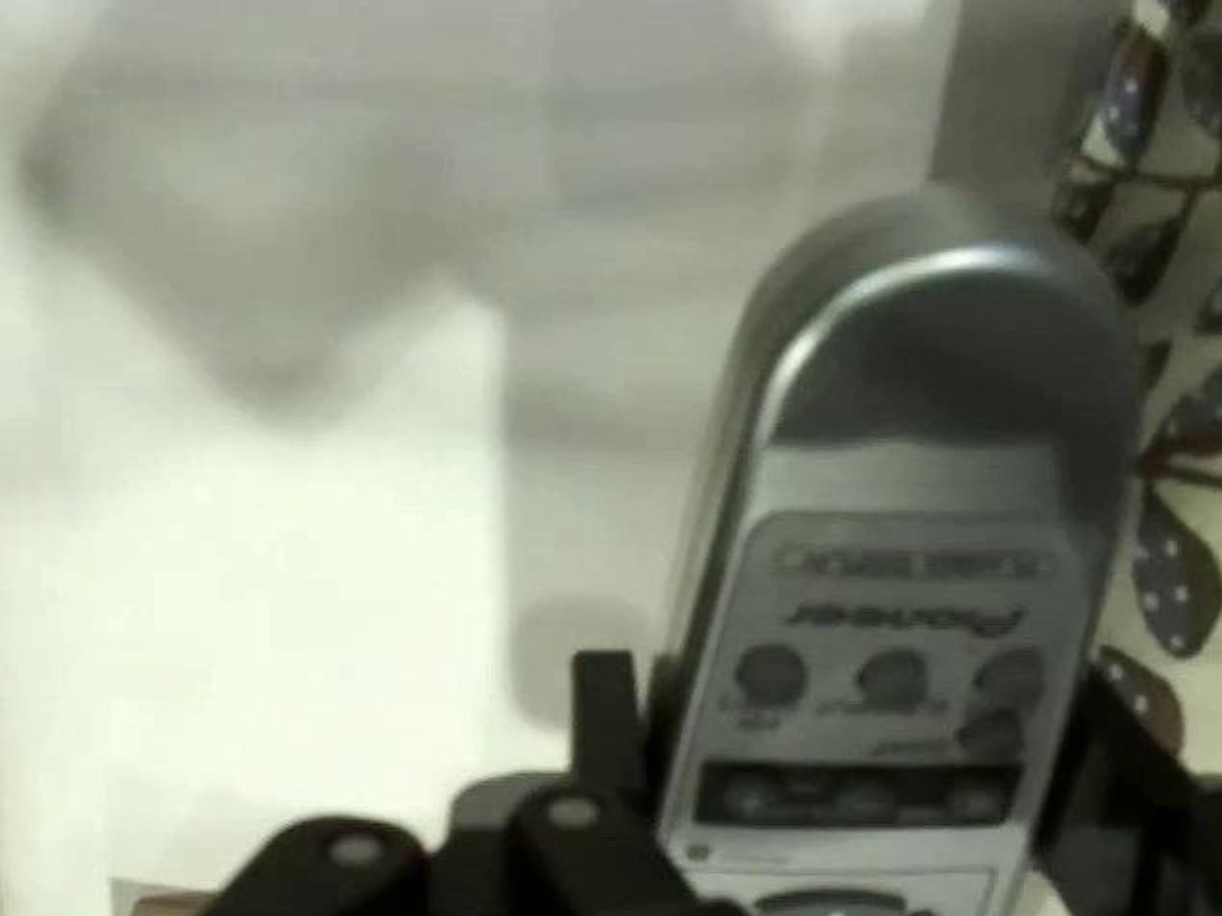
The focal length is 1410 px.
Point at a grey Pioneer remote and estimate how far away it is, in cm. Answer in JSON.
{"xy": [926, 410], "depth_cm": 12.9}
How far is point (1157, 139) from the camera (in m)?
0.173
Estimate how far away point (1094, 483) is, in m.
0.135
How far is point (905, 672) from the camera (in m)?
0.142
